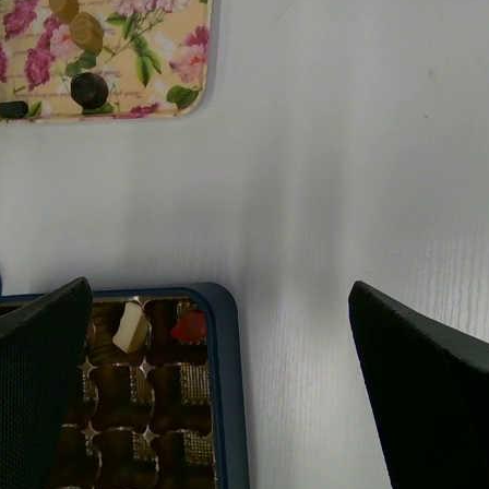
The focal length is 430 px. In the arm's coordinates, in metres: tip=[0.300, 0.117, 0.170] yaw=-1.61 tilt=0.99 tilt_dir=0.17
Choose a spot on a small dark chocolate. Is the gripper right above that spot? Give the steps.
Small dark chocolate: at (87, 90)
Where the gripper would land: (289, 283)
Error right in the picture ≈ -0.151 m
Error up in the picture ≈ 0.148 m
Picture right, in the arm's axes = (cos(yaw), sin(yaw)) = (cos(-1.61), sin(-1.61)) = (-0.039, -0.999)
Picture up, in the arm's axes = (-sin(yaw), cos(yaw)) = (0.999, -0.039)
Move = error right × picture right + error up × picture up = -0.151 × (-0.039, -0.999) + 0.148 × (0.999, -0.039) = (0.154, 0.145) m
Goal = tip + move = (0.300, 0.117) + (0.154, 0.145) = (0.454, 0.262) m
Distance to move = √(0.154² + 0.145²) = 0.212 m
Lined up (within 0.02 m)? 0.212 ≥ 0.02, so no
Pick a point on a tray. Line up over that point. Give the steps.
Tray: at (151, 62)
Where the gripper would land: (289, 283)
Error right in the picture ≈ -0.105 m
Error up in the picture ≈ 0.170 m
Picture right, in the arm's axes = (cos(yaw), sin(yaw)) = (cos(-1.61), sin(-1.61)) = (-0.039, -0.999)
Picture up, in the arm's axes = (-sin(yaw), cos(yaw)) = (0.999, -0.039)
Move = error right × picture right + error up × picture up = -0.105 × (-0.039, -0.999) + 0.170 × (0.999, -0.039) = (0.174, 0.098) m
Goal = tip + move = (0.300, 0.117) + (0.174, 0.098) = (0.474, 0.215) m
Distance to move = √(0.174² + 0.098²) = 0.200 m
Already lined up (within 0.02 m)? 0.200 ≥ 0.02, so no
